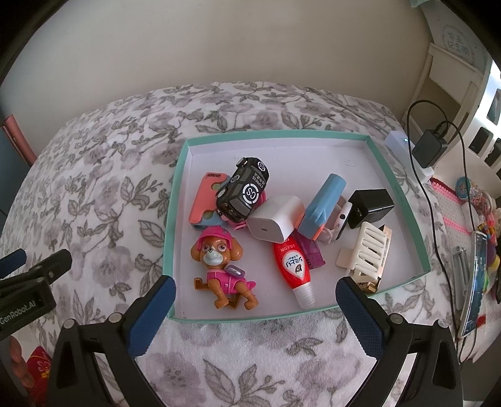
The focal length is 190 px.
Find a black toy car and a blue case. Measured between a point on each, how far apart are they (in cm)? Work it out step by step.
Black toy car: pixel (237, 197), depth: about 16.4 cm
Blue case: pixel (321, 208), depth: about 14.8 cm
Offset in the image plane: about 6.9 cm
Depth offset = 16.4 - 14.8 = 1.6 cm
Distance = sqrt(offset in the image plane^2 + depth offset^2) = sqrt(6.9^2 + 1.6^2) = 7.1 cm
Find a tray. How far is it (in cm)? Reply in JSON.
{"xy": [300, 160], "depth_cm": 26.0}
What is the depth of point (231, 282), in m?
0.16
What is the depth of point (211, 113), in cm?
31.6
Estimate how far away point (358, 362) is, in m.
0.14
